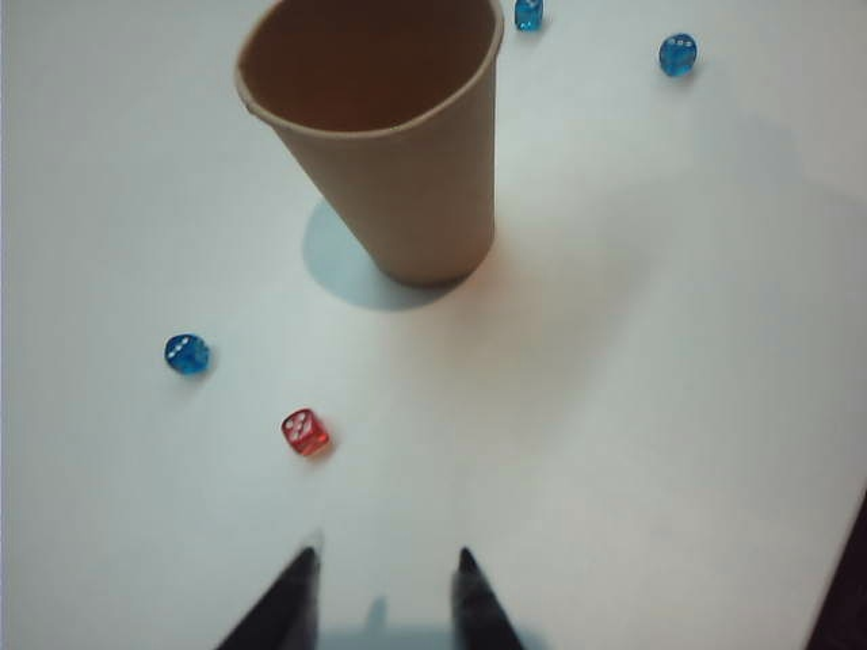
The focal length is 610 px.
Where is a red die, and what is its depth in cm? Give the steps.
Position in the image: (304, 434)
Endpoints: (291, 413), (319, 453)
Size in the image = √((319 − 291)² + (453 − 413)²) = 49 px
Real size ≈ 1.7 cm
Depth = focal length × real size / size in the image = 610 × 1.7 / 49 = 21.2 cm
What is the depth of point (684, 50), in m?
0.257
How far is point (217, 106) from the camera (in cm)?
31.2
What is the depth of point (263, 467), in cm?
21.9
